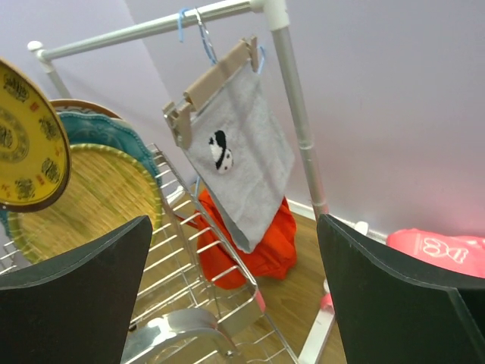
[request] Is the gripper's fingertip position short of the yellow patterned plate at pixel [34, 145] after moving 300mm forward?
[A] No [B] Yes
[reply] A
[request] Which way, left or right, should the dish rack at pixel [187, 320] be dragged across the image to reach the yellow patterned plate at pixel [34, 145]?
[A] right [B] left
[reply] B
